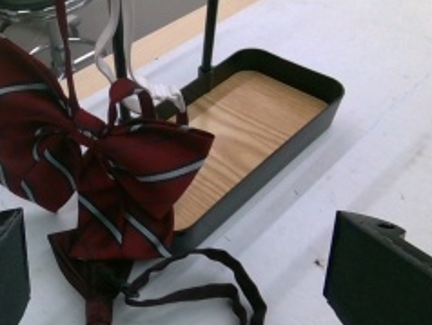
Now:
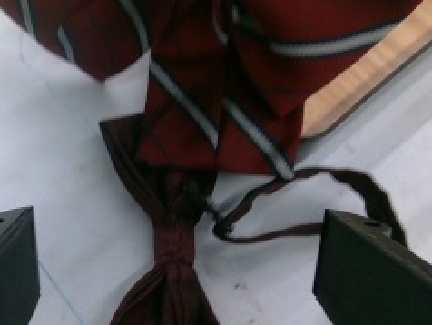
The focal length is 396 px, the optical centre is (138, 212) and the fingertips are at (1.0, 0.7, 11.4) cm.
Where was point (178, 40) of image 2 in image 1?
[89, 181]
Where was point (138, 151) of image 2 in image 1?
[72, 251]
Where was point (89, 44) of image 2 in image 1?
[41, 189]
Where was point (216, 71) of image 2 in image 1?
[119, 197]
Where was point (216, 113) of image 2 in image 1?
[120, 222]
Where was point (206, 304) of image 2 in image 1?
out of view
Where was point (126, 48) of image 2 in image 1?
[63, 189]
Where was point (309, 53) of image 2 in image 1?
[159, 178]
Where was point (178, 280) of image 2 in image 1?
out of view
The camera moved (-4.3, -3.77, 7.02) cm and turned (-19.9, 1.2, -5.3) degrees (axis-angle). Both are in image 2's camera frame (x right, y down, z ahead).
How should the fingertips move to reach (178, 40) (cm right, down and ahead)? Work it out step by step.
Match in image 1: (89, 181)
Lens distortion: small
Without the rotation = (89, 181) rotated by (19.9, -1.2, 5.3) degrees = (86, 27)
Parallax in x = 86 - 178 = -92 px
Pixels from centre = 86 - 138 = -52 px
Depth = (focal length * move right - pixels from centre * move ahead) / parallax = (396 * (-4.3) - (-52) * 7.02) / (-92) = (-1702.8 - (-365.04)) / (-92) = -1337.76 / (-92) = 14.5 cm
Right of the camera = (x - centre x) * depth / focal length = (178 - 138) * 14.5 / 396 = 1.5 cm
Down from the camera = (y - centre y) * depth / focal length = (40 - 212) * 14.5 / 396 = -6.3 cm
From the fingertips = (right, down, depth) - fingertips = (1.5, -6.3, 14.5) - (1.0, 0.7, 11.4) = (0.5, -7.0, 3.1) cm
If I closed now, would that point be between the fingertips? no
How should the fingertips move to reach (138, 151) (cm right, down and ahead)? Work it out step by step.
Match in image 1: (72, 251)
Lens distortion: small
Without the rotation = (72, 251) rotated by (19.9, -1.2, 5.3) degrees = (64, 104)
Parallax in x = 64 - 138 = -74 px
Pixels from centre = 64 - 138 = -74 px
Depth = (focal length * move right - pixels from centre * move ahead) / parallax = (396 * (-4.3) - (-74) * 7.02) / (-74) = (-1702.8 - (-519.48)) / (-74) = -1183.32 / (-74) = 16.0 cm
Right of the camera = (x - centre x) * depth / focal length = (138 - 138) * 16.0 / 396 = 0.0 cm
Down from the camera = (y - centre y) * depth / focal length = (151 - 212) * 16.0 / 396 = -2.5 cm
From the fingertips = (right, down, depth) - fingertips = (0.0, -2.5, 16.0) - (1.0, 0.7, 11.4) = (-1.0, -3.2, 4.6) cm
If I closed now, would that point be between the fingertips? no
